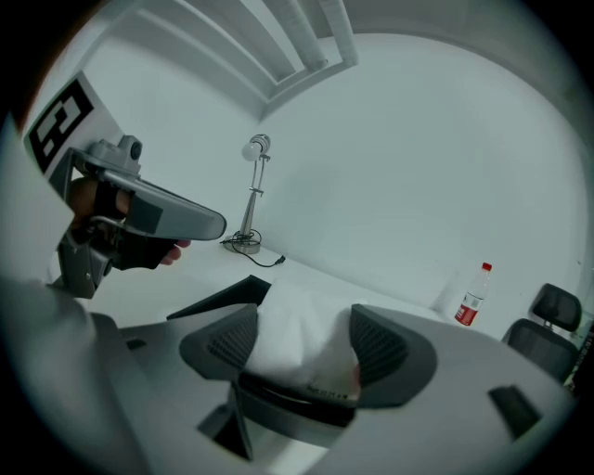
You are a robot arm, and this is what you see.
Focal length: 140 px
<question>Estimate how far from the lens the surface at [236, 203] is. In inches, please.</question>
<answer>30.3 in</answer>
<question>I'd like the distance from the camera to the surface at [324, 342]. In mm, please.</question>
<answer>80 mm</answer>
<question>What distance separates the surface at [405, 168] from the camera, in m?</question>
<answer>0.405 m</answer>
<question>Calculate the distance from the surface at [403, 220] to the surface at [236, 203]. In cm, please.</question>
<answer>82.0 cm</answer>
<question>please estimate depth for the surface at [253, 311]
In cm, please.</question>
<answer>8.9 cm</answer>
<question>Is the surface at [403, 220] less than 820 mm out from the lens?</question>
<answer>Yes</answer>
